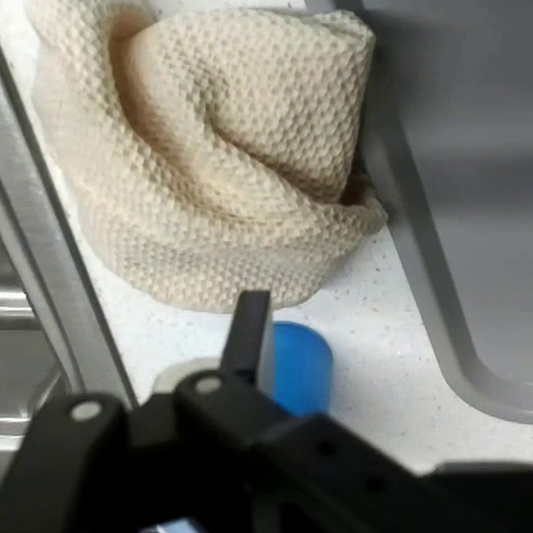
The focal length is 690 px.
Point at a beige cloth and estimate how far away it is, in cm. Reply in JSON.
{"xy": [197, 105], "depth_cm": 27.7}
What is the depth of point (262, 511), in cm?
9.6
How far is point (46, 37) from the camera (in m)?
0.265
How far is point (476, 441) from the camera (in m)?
0.461
